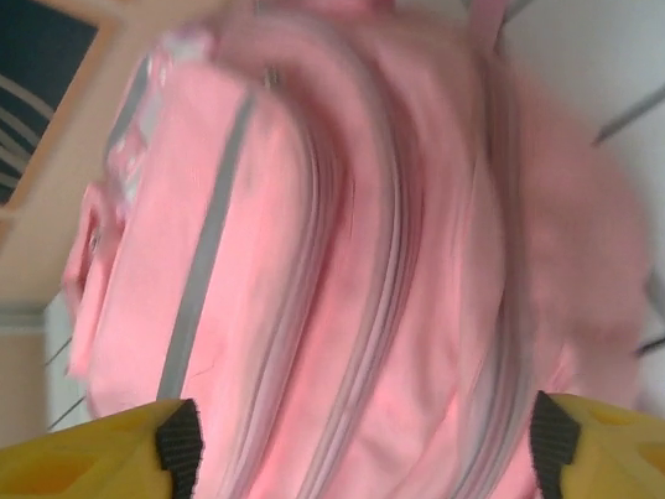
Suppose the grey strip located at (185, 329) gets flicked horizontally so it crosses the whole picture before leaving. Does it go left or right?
right

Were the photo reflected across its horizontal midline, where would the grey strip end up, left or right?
left

